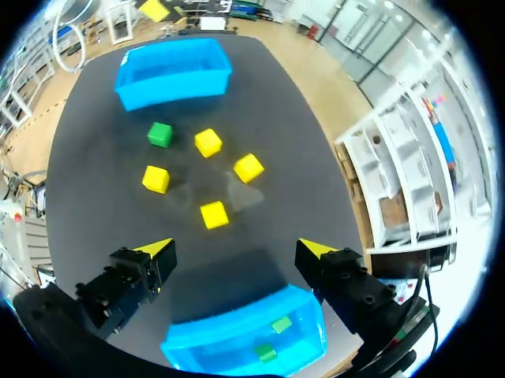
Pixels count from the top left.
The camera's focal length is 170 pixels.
Which side edge of the image, left or right, would the green cube near (160,133) reach first if pushed sideways along the shortest route out? Return JSON.
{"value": "left"}
For the shortest reach from an image edge to the green cube near (160,133), should the arm enter from the right or left edge? Return JSON.
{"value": "left"}
